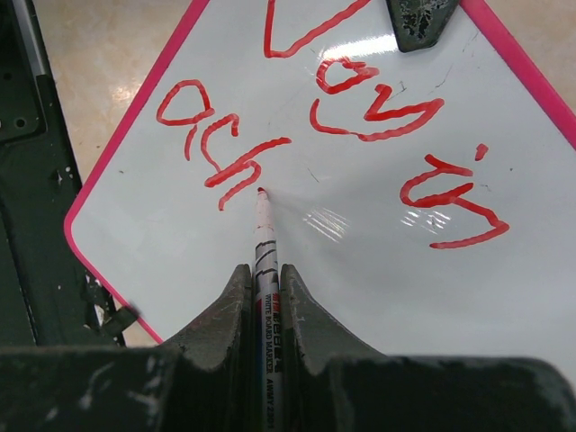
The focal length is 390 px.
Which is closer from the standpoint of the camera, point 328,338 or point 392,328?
point 328,338

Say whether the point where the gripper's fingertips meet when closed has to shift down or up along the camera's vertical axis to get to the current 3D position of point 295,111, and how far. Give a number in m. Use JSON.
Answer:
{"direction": "up", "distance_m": 0.066}

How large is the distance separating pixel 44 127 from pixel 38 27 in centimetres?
8.8

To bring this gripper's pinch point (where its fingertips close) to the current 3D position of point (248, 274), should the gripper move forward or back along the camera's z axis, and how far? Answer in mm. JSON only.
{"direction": "back", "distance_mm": 19}

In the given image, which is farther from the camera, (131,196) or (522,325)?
(131,196)

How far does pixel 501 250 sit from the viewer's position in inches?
6.10

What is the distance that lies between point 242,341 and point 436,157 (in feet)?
0.354

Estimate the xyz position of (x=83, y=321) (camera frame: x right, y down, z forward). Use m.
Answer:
(-0.170, 0.088, 0.318)

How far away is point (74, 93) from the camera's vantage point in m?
0.326

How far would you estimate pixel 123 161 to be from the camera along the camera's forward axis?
0.218m

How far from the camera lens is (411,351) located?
196 mm

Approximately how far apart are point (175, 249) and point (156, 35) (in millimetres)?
206

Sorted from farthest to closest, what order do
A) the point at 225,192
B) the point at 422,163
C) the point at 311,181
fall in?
the point at 225,192 > the point at 311,181 > the point at 422,163

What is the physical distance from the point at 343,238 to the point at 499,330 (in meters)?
0.079

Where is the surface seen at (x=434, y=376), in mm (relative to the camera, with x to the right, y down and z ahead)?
(12, 14, 33)

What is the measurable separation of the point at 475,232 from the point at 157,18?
0.313 metres

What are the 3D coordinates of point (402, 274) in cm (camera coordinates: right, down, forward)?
(5.2, 2.7, 17.9)

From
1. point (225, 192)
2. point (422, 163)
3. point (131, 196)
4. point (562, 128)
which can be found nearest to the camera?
point (562, 128)

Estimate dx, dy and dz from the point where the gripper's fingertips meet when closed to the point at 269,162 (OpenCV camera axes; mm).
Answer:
(-2, -46, 32)

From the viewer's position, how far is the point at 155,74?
0.604ft

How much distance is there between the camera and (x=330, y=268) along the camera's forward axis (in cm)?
19.3

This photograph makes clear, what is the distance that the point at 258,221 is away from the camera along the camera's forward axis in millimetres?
163

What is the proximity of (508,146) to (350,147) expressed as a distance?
57 millimetres

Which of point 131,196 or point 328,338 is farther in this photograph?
point 131,196

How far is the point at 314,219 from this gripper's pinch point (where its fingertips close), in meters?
0.045

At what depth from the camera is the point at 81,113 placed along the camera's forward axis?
326 mm

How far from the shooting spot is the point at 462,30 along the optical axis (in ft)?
0.422
